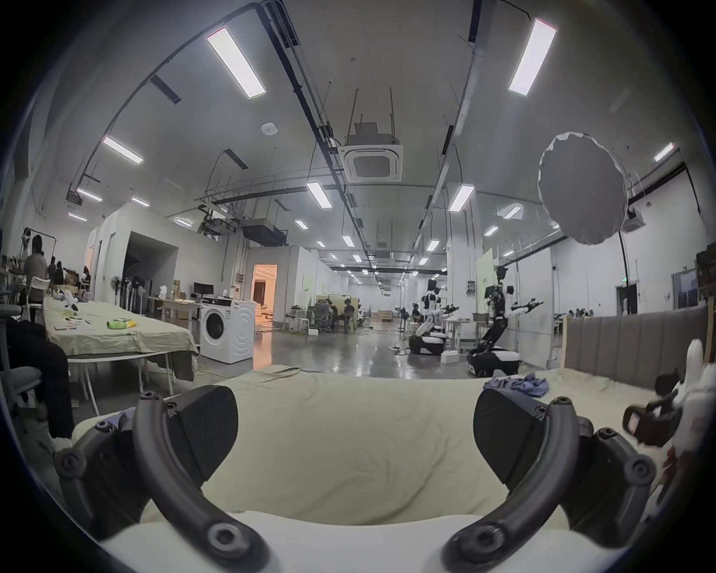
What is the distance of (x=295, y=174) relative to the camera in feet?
20.756

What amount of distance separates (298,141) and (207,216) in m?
4.120

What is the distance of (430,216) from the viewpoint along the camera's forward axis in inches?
288.06

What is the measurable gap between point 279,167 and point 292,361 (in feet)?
19.787

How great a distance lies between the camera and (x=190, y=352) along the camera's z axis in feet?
4.054

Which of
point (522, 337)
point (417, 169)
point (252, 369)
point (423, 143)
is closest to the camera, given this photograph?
point (252, 369)

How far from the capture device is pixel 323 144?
3174mm

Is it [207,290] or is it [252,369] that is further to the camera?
[207,290]

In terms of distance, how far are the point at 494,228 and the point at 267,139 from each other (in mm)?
8804

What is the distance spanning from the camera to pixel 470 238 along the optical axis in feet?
20.274

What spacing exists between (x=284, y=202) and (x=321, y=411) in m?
8.329

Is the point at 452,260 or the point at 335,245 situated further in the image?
the point at 335,245

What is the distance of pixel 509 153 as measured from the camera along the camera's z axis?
422.7 cm

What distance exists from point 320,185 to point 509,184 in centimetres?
640.9

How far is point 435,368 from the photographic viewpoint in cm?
307.2

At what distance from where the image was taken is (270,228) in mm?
6575

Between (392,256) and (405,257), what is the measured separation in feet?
1.920

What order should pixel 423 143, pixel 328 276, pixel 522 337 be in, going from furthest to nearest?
1. pixel 328 276
2. pixel 423 143
3. pixel 522 337

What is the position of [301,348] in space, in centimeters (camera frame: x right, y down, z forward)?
(-118.2, 128.1, 419.1)

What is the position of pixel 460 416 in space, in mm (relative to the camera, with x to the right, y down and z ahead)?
(363, 456, 602)

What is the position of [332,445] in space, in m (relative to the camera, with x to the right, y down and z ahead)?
(-0.067, 0.410, 0.449)

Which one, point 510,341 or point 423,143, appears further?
point 423,143

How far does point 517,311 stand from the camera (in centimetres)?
225.4
